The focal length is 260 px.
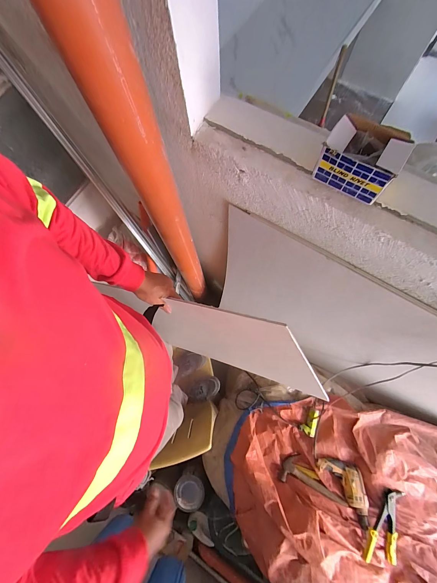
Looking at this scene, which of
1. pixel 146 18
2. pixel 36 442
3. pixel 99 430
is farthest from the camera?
pixel 146 18

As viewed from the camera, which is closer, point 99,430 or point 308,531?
point 99,430

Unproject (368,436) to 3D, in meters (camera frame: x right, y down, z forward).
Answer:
(0.646, 0.621, 1.106)

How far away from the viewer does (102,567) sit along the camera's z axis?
37.5 centimetres

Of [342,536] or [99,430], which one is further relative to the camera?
[342,536]

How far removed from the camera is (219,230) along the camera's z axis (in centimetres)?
94.9

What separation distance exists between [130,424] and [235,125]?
667 millimetres

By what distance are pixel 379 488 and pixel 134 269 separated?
4.209ft

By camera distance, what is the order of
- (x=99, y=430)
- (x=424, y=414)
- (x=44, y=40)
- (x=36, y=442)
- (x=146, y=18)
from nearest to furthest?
1. (x=36, y=442)
2. (x=99, y=430)
3. (x=146, y=18)
4. (x=44, y=40)
5. (x=424, y=414)

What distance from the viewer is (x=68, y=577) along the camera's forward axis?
33.9 centimetres

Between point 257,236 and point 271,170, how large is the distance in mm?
221

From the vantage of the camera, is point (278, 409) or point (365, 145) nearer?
point (365, 145)

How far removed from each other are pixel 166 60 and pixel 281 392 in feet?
3.99

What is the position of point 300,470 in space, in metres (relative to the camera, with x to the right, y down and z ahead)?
(0.351, 0.764, 1.099)

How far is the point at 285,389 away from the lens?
1.20 meters

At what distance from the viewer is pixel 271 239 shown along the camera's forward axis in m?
0.75

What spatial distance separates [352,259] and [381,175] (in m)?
0.24

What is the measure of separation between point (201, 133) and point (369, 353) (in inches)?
38.06

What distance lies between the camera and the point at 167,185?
2.095ft

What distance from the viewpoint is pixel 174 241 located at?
2.971 ft

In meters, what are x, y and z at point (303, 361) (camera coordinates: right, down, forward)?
(0.176, 0.147, 0.537)

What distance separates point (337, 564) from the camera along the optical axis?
0.92 metres

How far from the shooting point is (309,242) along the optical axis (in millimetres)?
684
